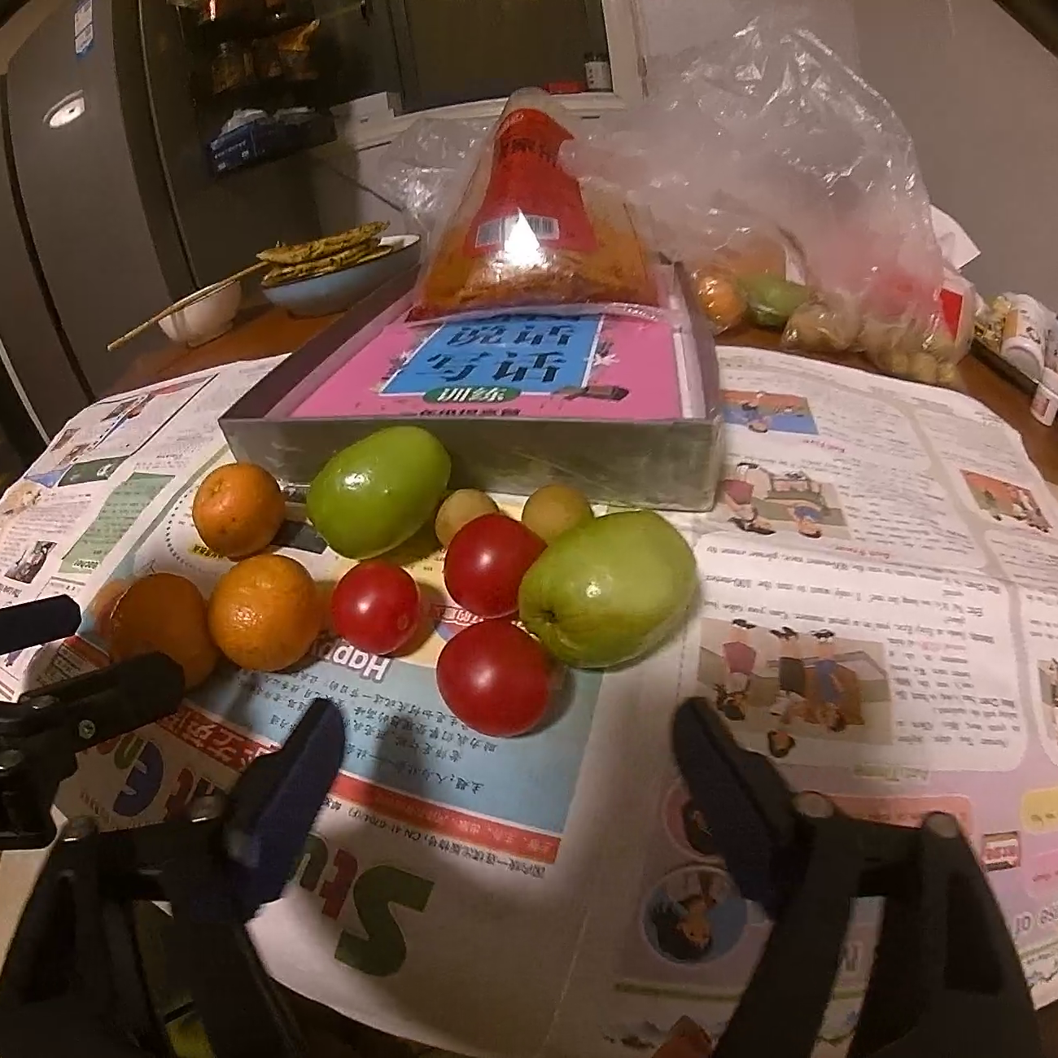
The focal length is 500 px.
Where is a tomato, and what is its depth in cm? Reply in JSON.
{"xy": [491, 553], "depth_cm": 14.7}
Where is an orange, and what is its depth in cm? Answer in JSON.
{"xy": [265, 608], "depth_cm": 13.8}
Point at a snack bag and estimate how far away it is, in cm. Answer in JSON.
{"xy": [527, 237], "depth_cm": 29.0}
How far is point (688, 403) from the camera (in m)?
0.214
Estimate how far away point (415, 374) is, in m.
0.272
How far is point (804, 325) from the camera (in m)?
0.276
